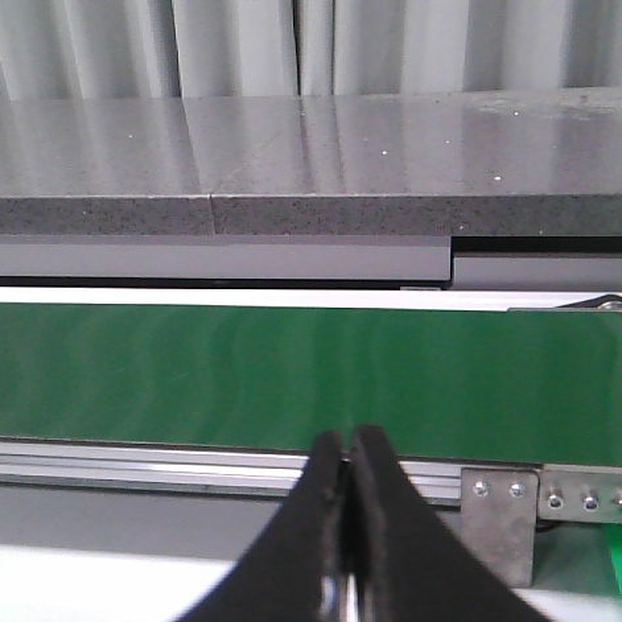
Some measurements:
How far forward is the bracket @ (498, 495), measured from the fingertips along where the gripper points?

146 mm

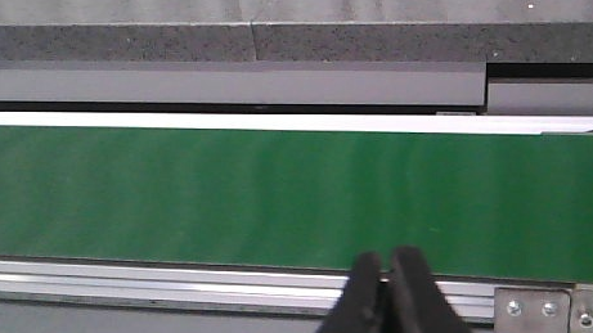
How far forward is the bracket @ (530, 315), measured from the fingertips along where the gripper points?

146 mm

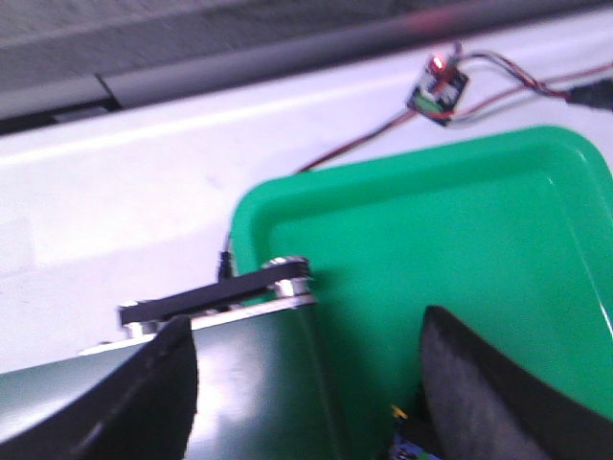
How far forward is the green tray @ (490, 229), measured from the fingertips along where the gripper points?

214 mm

